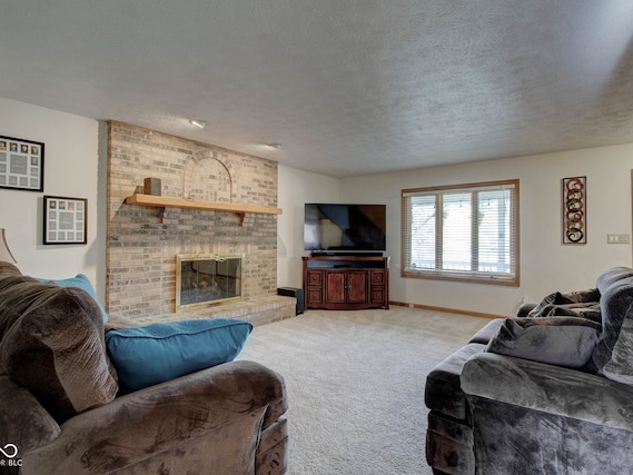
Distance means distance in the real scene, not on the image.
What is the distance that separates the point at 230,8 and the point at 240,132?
2171 mm

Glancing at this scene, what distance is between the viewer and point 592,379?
47.0 inches

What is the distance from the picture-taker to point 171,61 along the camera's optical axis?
2326 mm

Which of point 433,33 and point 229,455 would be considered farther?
point 433,33

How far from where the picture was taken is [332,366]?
3069 millimetres

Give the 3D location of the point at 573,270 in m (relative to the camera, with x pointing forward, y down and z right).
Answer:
(4.36, 0.44, 3.42)

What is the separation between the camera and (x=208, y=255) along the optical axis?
4427 millimetres

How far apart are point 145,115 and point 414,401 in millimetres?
3514

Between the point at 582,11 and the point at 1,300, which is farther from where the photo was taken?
the point at 582,11

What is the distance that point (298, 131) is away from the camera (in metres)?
3.81

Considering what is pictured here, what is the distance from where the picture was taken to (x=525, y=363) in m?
1.34

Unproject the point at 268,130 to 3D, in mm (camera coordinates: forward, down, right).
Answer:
(3798, -1200, -533)

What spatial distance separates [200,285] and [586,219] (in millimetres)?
5067

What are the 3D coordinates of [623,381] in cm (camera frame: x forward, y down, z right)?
(116, 51, 109)

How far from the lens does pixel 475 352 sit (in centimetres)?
195

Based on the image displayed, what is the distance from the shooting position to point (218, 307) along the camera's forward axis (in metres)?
4.33

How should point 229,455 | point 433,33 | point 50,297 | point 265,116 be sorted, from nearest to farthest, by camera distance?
1. point 50,297
2. point 229,455
3. point 433,33
4. point 265,116

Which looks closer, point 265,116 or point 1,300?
point 1,300

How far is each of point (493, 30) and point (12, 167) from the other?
391 cm

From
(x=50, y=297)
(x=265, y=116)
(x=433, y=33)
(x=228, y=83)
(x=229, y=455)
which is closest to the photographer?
(x=50, y=297)

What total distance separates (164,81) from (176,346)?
7.32 ft

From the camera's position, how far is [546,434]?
4.07ft

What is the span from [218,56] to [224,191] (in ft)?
8.40
